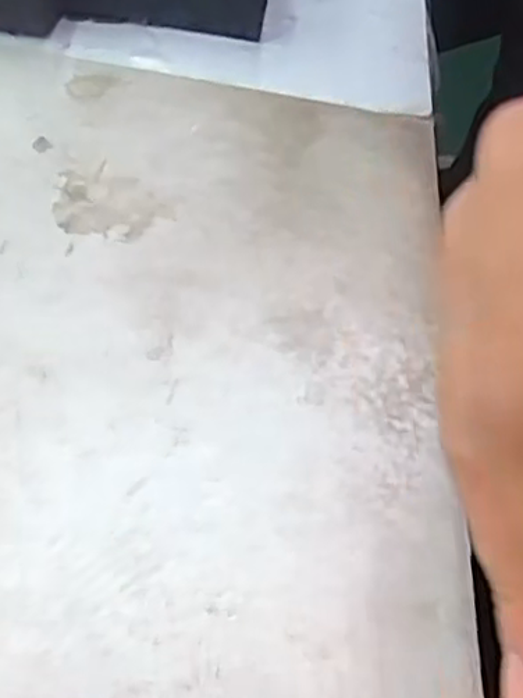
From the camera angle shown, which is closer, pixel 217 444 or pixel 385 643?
pixel 385 643

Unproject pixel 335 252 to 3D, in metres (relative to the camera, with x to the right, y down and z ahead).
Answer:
(0.026, -0.034, 0.306)

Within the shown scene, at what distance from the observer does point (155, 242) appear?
30.2 centimetres

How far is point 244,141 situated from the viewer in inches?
13.16

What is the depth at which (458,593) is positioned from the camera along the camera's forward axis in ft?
0.789

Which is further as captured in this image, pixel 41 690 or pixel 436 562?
pixel 436 562

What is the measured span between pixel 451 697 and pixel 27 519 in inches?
4.86

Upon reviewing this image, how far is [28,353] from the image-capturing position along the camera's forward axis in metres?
0.268

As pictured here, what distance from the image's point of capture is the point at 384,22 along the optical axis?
394 millimetres

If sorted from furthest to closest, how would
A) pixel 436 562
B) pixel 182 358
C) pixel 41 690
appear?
1. pixel 182 358
2. pixel 436 562
3. pixel 41 690

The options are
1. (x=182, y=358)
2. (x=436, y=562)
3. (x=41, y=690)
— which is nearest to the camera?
(x=41, y=690)

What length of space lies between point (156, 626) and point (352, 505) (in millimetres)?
66

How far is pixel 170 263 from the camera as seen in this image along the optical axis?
0.296 m

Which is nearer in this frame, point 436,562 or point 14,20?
point 436,562

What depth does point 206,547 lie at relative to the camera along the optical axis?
0.240m

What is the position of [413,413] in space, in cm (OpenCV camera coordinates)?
(4.8, 2.0, 27.3)

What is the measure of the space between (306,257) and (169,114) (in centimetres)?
8.9

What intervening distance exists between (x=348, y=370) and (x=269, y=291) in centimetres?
4.0

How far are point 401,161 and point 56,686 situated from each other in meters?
0.231

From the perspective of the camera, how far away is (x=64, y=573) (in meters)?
0.230

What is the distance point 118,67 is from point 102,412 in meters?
0.171

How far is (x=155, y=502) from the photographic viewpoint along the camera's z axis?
24.4 centimetres

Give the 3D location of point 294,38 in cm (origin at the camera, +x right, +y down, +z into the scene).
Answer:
(1.4, -14.0, 38.6)
